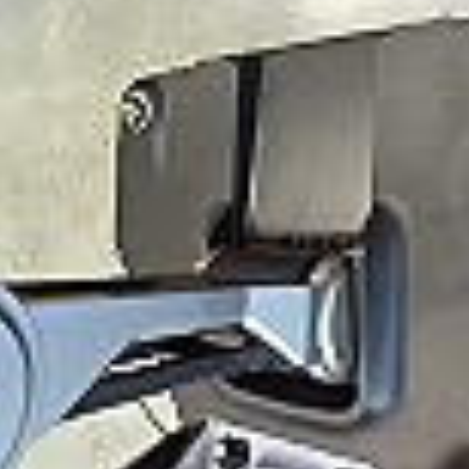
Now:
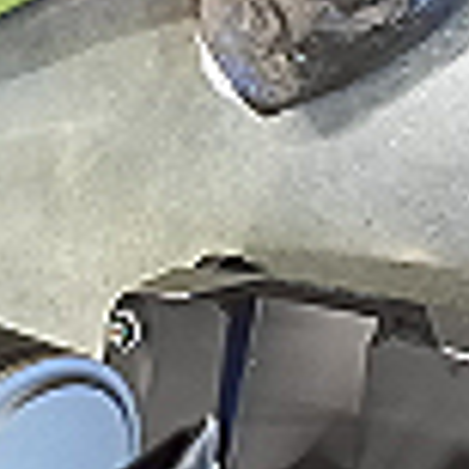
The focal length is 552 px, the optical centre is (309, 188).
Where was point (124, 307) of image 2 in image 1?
[136, 90]
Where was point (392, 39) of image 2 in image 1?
out of view
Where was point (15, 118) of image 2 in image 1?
out of view
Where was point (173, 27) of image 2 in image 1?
out of view
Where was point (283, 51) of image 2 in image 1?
out of view
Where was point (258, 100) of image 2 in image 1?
out of view
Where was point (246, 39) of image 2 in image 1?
out of view
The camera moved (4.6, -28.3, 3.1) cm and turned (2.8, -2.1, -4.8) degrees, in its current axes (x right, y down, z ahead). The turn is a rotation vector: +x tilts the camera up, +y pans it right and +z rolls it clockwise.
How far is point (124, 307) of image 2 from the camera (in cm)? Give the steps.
Match in image 1: (136, 90)
Lens distortion: small
Without the rotation = (136, 90) rotated by (-2.8, 2.1, 4.8) degrees = (167, 105)
Disparity in y = 105 - 307 = -202 px
Pixels from centre = 105 - 188 = -83 px
Depth = (focal length * move down - pixels from centre * move ahead) / disparity = (552 * (-28.3) - (-83) * 3.1) / (-202) = (-15621.6 - (-257.3)) / (-202) = -15364.3 / (-202) = 76.1 cm
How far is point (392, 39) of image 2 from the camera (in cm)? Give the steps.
Match in image 1: out of view, so can't triangulate
Depth by eye: about 73.7 cm
